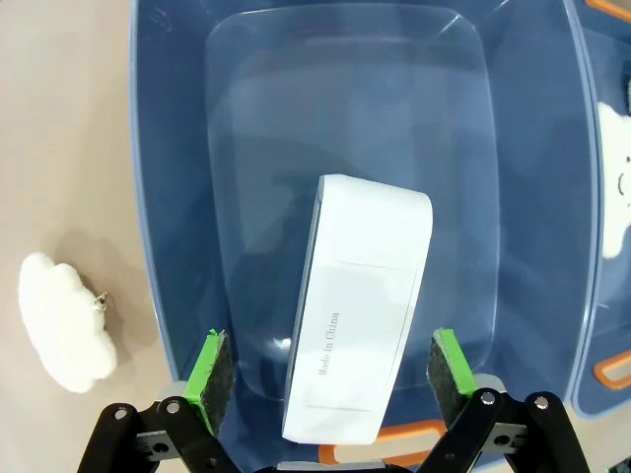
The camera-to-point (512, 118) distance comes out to 19.0 centimetres.
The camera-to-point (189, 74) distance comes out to 17.5 centimetres.
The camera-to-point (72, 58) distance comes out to 19.8 centimetres.
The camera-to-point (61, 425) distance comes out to 25.1 centimetres.
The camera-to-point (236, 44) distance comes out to 19.8 centimetres.
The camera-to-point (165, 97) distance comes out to 14.3 centimetres.
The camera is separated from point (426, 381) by 23.7 centimetres.
